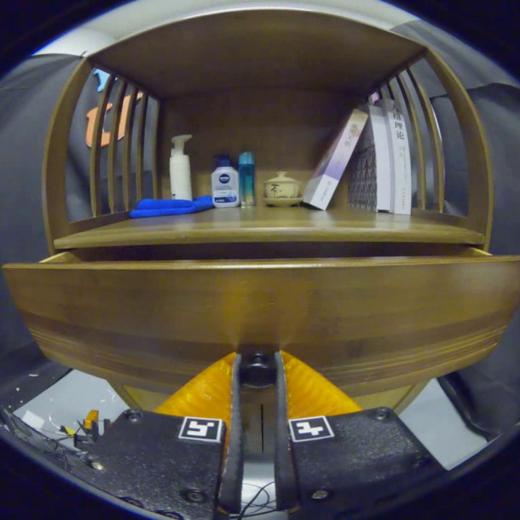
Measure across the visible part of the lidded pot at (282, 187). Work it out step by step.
Actual size ≈ 7.1 cm
Edges: (263, 189), (299, 189)
Size in the image = 299 - 263 = 36 px
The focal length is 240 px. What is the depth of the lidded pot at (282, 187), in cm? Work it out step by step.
Depth = focal length * actual size / size in the image = 240 * 7.1 / 36 = 47.3 cm
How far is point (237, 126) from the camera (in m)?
0.456
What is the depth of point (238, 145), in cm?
47.7
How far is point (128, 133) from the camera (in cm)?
33.9
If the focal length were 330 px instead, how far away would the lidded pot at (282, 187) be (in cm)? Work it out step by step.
Depth = focal length * actual size / size in the image = 330 * 7.1 / 36 = 65.1 cm
